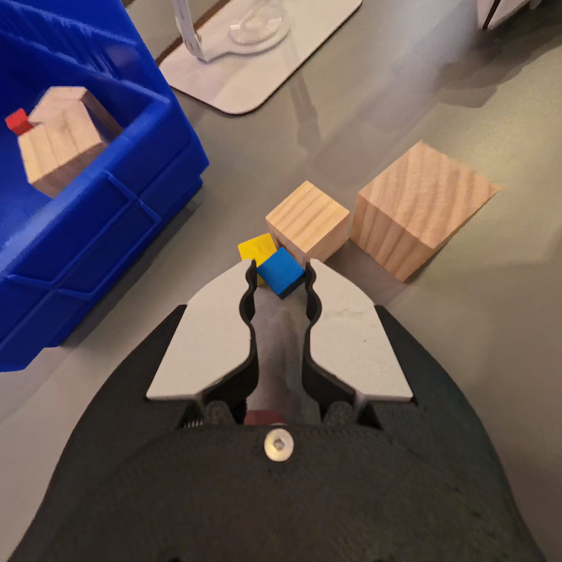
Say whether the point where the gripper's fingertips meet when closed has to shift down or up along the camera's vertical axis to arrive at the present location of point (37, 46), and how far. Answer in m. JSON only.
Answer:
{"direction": "up", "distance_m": 0.191}

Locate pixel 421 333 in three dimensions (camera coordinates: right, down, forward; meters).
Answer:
(0.090, 0.034, 0.151)

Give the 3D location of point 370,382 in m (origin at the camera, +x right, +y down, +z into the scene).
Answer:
(0.025, 0.028, 0.065)

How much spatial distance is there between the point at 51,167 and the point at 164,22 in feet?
1.178

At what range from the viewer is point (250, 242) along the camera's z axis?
0.166 meters

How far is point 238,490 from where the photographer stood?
43 mm

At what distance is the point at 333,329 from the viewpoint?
8.2 centimetres

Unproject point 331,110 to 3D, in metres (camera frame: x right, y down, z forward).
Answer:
(0.049, -0.165, 0.228)

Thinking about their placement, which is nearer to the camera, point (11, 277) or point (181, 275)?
point (11, 277)

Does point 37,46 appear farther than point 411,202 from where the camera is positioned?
Yes

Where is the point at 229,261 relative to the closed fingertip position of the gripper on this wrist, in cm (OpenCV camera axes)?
(-4.2, -0.6, 5.0)

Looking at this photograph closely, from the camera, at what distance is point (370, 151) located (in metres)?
0.205

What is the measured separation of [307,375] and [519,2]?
31.1 centimetres

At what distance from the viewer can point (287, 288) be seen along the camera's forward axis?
127 millimetres

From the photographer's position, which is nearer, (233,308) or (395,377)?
(395,377)

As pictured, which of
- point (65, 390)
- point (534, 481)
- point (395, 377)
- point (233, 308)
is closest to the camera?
point (395, 377)

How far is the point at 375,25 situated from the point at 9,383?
19.21 inches

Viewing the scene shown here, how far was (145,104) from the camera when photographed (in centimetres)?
16.6

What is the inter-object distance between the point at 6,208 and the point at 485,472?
360mm

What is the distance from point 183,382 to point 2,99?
0.416 metres

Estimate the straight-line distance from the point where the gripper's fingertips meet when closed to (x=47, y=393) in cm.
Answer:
20.7

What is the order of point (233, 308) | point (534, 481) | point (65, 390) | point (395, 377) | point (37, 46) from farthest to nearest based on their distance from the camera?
1. point (37, 46)
2. point (65, 390)
3. point (534, 481)
4. point (233, 308)
5. point (395, 377)

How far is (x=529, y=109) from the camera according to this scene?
19.1 cm

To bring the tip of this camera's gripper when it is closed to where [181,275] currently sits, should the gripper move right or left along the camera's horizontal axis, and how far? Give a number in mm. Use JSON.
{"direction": "left", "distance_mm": 83}

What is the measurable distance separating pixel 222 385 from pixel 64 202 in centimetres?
14.7

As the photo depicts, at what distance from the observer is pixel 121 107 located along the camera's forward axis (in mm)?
194

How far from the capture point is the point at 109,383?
0.065 metres
